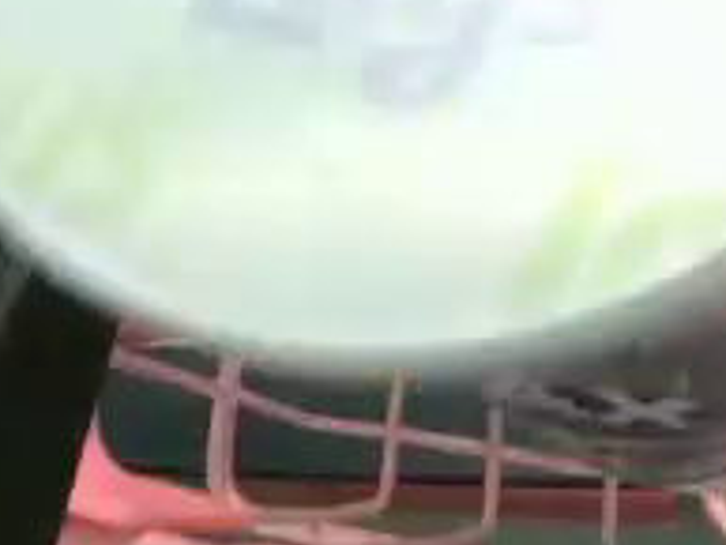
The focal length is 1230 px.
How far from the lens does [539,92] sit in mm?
62

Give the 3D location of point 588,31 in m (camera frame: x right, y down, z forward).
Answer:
(0.012, -0.012, 0.062)

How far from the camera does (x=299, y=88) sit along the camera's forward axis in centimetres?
6.6

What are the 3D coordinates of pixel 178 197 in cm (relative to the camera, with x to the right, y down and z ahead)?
(-0.9, -0.4, 6.7)

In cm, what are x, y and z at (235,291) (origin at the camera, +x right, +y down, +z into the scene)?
(-0.6, 0.1, 6.5)

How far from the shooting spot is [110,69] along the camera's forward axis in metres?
0.069

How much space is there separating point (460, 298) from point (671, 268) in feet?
0.034

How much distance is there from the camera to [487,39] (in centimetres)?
6.3

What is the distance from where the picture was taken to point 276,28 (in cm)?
6.7

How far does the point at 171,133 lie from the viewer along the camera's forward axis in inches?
2.65

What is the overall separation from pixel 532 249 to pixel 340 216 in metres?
0.010

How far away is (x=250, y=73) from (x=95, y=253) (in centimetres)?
1.2

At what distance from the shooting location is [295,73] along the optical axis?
0.216 ft

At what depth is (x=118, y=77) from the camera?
0.069m

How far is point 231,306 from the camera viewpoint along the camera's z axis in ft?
0.213
